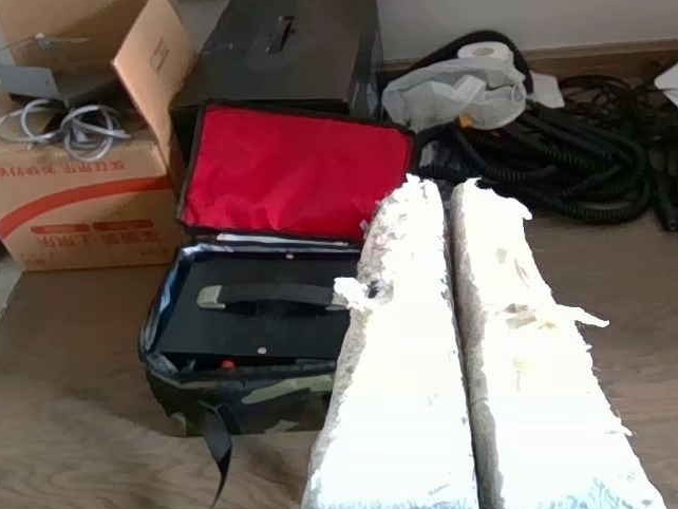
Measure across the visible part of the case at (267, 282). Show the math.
Actual size: about 41.9 cm
Opposite edges: (228, 432), (312, 113)
Size in pixels = sqrt((312 - 228)^2 + (432 - 113)^2) = 330 px
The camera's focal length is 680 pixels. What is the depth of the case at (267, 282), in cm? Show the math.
Distance from the camera = focal length * actual size / size in pixels = 680 * 41.9 / 330 = 86.3 cm
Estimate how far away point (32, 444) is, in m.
0.876
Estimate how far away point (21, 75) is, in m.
0.966
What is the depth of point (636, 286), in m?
0.951
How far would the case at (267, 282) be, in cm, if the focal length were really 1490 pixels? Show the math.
Distance from the camera = focal length * actual size / size in pixels = 1490 * 41.9 / 330 = 189.2 cm
